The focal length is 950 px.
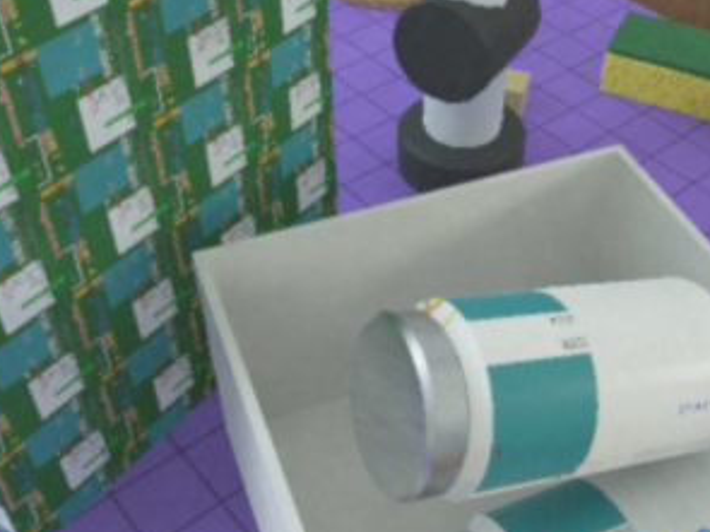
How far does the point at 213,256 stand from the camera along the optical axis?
0.386 meters

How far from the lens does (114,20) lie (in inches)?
13.02

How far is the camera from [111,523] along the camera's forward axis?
1.444 feet

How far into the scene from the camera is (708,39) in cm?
64.4

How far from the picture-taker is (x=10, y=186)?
12.95 inches

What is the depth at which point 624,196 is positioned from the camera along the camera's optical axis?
16.99 inches

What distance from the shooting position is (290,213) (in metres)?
0.471

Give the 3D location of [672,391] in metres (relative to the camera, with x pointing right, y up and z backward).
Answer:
(0.107, -0.042, -0.311)

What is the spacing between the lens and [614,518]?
0.328 meters

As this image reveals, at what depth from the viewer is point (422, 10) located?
19.87 inches
